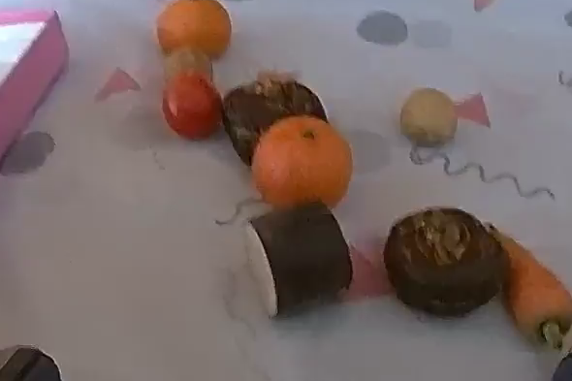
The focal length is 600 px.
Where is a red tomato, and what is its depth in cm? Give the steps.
Pixel: (191, 105)
Edge pixels: (191, 71), (191, 138)
Apparent size = 138 - 71 = 67 px
Physical size ≈ 3.1 cm
Depth = focal length * physical size / apparent size = 600 * 3.1 / 67 = 27.8 cm
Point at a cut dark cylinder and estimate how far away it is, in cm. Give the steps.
Pixel: (299, 253)
Edge pixels: (283, 209), (314, 303)
Apparent size = sqrt((314 - 283)^2 + (303 - 209)^2) = 99 px
Physical size ≈ 3.2 cm
Depth = focal length * physical size / apparent size = 600 * 3.2 / 99 = 19.4 cm
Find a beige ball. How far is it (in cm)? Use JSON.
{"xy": [428, 117], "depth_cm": 26.3}
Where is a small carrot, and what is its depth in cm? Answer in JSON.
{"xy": [541, 305], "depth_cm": 18.3}
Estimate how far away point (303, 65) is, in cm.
31.9
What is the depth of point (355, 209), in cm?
24.0
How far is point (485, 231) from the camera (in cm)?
20.5
